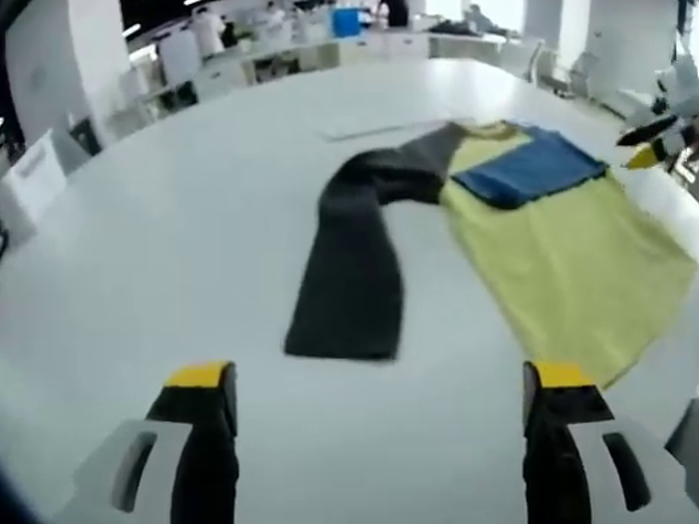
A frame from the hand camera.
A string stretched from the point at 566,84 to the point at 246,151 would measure 342.7 centimeters.
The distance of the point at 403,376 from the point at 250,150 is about 42.2 centimeters.
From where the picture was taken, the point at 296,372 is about 19.4 centimeters away.
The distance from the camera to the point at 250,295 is 24.4 centimeters.
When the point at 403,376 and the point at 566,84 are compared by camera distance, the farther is the point at 566,84.
